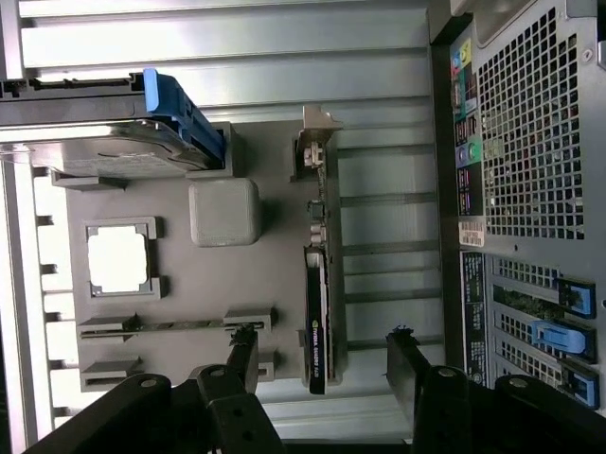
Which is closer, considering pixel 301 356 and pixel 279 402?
pixel 301 356

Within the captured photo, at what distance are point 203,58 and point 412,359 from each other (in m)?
0.281

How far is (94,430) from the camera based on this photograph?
7.6 cm

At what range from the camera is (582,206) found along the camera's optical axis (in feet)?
0.539

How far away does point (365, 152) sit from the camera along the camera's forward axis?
0.995 feet

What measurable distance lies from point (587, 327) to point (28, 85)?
0.259 m

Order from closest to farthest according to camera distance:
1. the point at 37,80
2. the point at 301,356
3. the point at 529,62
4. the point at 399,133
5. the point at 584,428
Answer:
1. the point at 584,428
2. the point at 37,80
3. the point at 529,62
4. the point at 301,356
5. the point at 399,133

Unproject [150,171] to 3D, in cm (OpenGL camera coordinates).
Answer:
(-10.3, 4.1, -25.2)

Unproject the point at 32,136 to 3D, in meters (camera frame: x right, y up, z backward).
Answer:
(-0.112, 0.039, -0.153)

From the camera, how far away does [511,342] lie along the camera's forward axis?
0.848ft

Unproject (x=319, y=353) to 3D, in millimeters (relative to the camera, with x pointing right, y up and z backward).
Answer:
(11, -74, -227)

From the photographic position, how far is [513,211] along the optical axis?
218mm

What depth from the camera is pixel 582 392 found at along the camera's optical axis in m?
0.168

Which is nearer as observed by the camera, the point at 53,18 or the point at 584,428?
the point at 584,428

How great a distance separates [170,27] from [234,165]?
0.136 m

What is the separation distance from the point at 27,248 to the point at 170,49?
20.1 cm

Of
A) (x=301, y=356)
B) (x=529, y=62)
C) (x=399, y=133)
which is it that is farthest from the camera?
(x=399, y=133)

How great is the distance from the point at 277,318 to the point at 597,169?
0.744 ft

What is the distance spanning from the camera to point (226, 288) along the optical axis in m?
0.300

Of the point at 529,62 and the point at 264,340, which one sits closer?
the point at 529,62

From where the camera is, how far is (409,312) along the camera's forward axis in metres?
0.308

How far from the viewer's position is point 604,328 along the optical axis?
15.7 centimetres

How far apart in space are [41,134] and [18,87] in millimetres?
19
